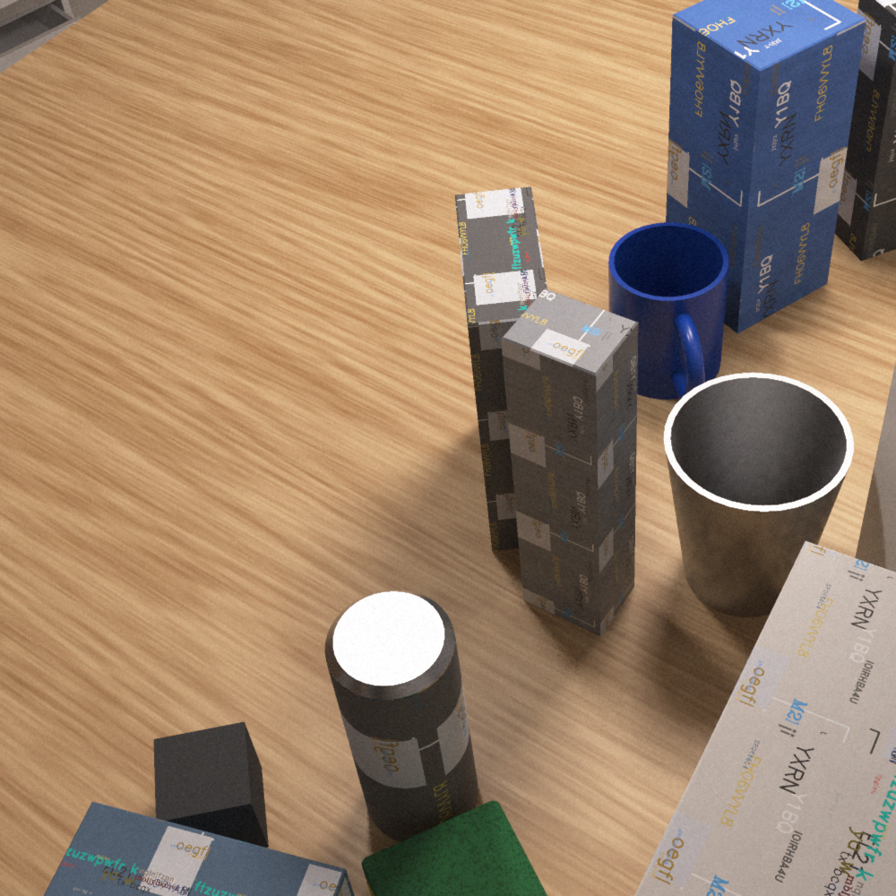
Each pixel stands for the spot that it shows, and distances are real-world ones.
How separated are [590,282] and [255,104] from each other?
1.071 ft

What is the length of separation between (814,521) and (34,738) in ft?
1.304

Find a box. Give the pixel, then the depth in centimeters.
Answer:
(573, 455), 62.0 centimeters

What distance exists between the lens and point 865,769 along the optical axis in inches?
13.19

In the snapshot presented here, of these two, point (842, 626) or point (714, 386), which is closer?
point (842, 626)

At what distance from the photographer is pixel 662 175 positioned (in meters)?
0.958

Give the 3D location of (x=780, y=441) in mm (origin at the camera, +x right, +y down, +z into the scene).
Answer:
(167, -3, 705)

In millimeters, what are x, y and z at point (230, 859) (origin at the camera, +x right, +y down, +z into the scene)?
(-89, 169, 577)

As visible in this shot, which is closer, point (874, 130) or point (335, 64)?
point (874, 130)

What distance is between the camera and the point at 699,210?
821 mm

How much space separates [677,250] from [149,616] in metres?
0.363

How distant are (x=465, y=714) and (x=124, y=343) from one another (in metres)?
0.404

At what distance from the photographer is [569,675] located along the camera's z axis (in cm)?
70.1

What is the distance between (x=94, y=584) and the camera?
0.767m

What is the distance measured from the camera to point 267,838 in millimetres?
655

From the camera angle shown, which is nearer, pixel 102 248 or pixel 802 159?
pixel 802 159

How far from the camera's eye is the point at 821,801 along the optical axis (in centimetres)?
33.1

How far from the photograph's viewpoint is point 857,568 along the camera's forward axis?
1.226ft
